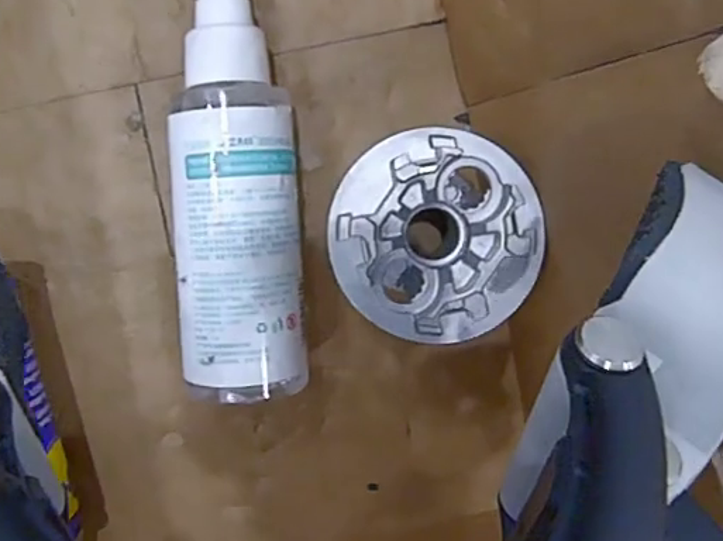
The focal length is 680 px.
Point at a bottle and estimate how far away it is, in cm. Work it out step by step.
Location: (231, 142)
Edges: (169, 183), (296, 176)
Apparent size = sqrt((296 - 169)**2 + (183 - 176)**2) = 127 px
Physical size ~ 3.7 cm
Depth = focal length * physical size / apparent size = 680 * 3.7 / 127 = 19.8 cm
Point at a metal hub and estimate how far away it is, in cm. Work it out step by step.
Location: (437, 241)
Edges: (436, 128), (436, 343)
Apparent size = 343 - 128 = 215 px
Physical size ~ 5.7 cm
Depth = focal length * physical size / apparent size = 680 * 5.7 / 215 = 18.0 cm
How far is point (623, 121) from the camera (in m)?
0.131
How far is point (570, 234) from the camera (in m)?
0.167
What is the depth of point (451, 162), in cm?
18.2
